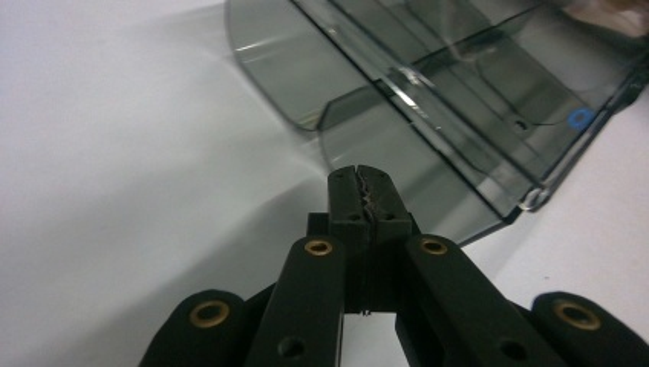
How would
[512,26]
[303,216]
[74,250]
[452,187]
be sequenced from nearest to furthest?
[74,250] < [303,216] < [452,187] < [512,26]

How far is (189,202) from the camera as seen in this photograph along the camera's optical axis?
4.24 inches

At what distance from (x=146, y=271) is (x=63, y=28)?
103mm

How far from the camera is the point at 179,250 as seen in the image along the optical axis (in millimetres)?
100

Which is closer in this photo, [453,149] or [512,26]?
[453,149]

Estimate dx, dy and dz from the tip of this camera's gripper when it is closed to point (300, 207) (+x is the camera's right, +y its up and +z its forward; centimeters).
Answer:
(-1.8, -0.6, 0.7)

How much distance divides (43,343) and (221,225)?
5.1cm

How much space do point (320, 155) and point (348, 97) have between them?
0.04 m

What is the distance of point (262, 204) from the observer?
11.5 centimetres

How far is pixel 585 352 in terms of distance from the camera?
0.156ft

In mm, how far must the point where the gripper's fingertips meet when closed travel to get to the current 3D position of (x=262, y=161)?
36

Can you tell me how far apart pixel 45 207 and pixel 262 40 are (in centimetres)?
10.8

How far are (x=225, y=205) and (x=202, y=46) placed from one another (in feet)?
0.25

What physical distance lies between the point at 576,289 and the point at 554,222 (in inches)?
1.20

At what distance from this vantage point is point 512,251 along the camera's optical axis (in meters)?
0.14

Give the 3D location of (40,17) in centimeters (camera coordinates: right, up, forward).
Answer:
(-10.8, 6.3, 12.6)

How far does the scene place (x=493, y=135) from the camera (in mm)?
170

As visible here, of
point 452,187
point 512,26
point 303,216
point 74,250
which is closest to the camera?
point 74,250

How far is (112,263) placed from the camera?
93 mm

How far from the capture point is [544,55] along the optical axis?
229mm

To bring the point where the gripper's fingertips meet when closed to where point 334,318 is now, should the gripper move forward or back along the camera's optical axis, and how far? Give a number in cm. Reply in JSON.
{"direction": "back", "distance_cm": 6.0}

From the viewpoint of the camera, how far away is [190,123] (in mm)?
122

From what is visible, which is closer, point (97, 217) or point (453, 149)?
point (97, 217)

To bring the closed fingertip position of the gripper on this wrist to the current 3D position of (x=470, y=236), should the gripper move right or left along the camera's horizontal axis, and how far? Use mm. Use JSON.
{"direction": "right", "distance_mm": 50}

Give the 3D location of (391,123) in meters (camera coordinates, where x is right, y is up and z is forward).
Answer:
(0.031, 0.028, 0.153)

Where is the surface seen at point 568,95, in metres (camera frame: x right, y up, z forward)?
(0.155, 0.056, 0.209)

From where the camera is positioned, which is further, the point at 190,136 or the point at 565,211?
the point at 565,211
